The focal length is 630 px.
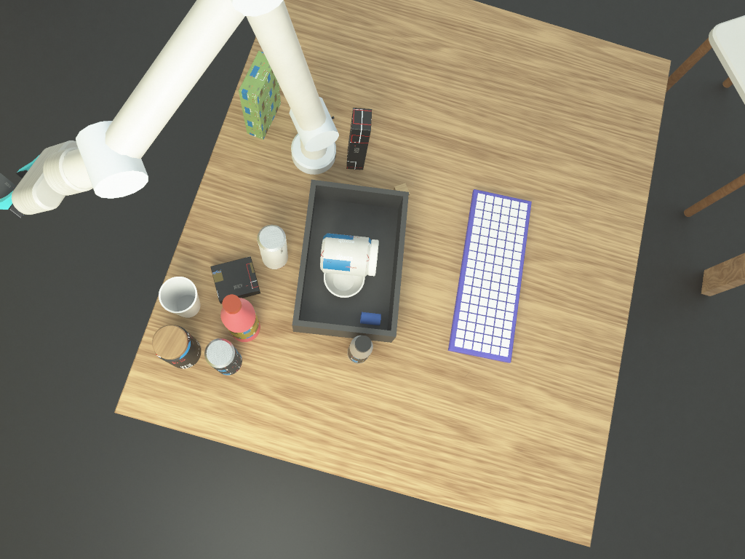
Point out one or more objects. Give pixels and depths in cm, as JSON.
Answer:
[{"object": "can", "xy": [222, 357], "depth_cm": 111.3}, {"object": "keyboard", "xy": [490, 276], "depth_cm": 132.2}]

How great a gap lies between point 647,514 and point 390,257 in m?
1.193

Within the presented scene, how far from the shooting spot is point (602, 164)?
56.37 inches

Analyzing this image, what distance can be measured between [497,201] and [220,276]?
0.605m

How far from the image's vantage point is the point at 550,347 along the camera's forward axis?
131.5 cm

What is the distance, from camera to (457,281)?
133.1 centimetres

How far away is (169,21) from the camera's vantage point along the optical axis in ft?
6.897

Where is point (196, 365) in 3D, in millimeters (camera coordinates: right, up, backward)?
(-344, -167, -1237)

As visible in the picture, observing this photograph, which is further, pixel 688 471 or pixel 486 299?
pixel 688 471

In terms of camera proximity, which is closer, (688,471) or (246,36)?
(688,471)

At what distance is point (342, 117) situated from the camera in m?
1.398

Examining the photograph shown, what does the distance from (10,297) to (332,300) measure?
1111 millimetres

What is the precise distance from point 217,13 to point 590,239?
0.935m

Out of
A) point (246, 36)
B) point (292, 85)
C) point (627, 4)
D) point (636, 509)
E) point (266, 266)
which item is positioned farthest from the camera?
point (627, 4)

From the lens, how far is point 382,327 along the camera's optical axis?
1.288m

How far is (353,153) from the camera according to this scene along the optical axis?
1293mm

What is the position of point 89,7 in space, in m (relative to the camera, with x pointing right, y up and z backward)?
(-0.936, 0.898, -2.086)

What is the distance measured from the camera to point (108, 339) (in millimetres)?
1831
